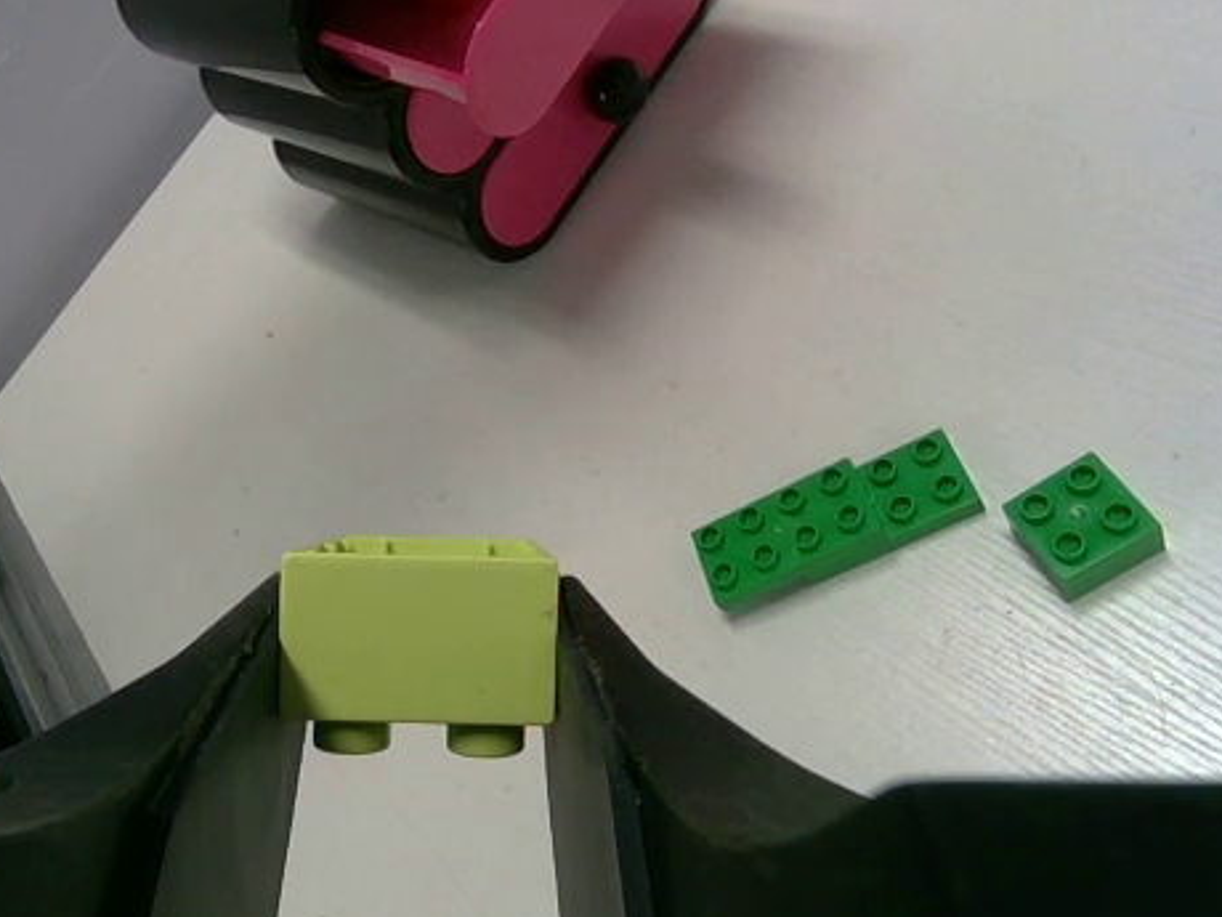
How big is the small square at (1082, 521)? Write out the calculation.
True size ≈ 3.5 cm
Opposite edges: (1055, 476), (1115, 576)
Size in pixels = sqrt((1115 - 1055)^2 + (576 - 476)^2) = 117 px
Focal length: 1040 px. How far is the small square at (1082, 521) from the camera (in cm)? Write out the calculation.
Distance = focal length * true size / size in pixels = 1040 * 3.5 / 117 = 31.1 cm
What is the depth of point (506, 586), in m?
0.123
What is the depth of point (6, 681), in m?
0.632
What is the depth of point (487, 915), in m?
0.393
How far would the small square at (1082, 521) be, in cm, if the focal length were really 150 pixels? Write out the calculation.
Distance = focal length * true size / size in pixels = 150 * 3.5 / 117 = 4.5 cm
